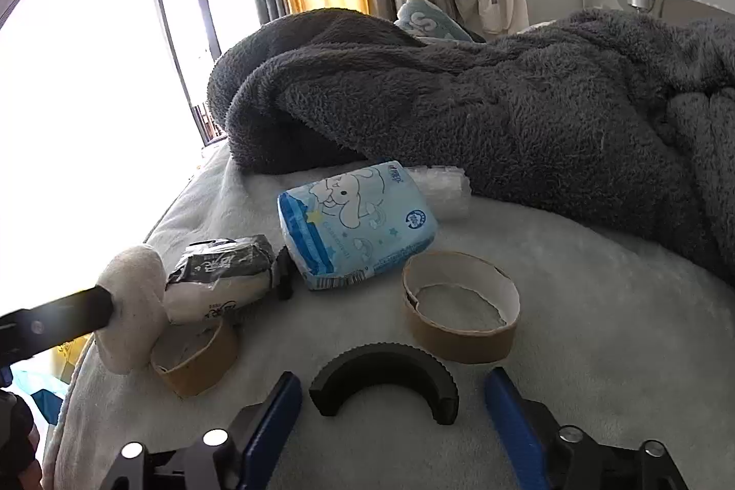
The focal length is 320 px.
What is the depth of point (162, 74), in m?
1.269
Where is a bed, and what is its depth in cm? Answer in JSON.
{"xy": [624, 405], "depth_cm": 9.6}
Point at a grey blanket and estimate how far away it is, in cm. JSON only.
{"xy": [547, 108], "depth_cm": 17.0}
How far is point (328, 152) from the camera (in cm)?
28.3
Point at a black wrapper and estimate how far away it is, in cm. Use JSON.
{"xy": [219, 277], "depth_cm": 12.0}
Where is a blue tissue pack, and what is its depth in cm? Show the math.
Location: (358, 226)
Opposite edges: (286, 246), (427, 205)
Span in pixels = √((427 − 286)² + (246 − 205)²) = 147 px
True span ≈ 7.6 cm
Depth = focal length × true span ÷ span in pixels = 320 × 7.6 ÷ 147 = 16.5 cm
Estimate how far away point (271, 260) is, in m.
0.137
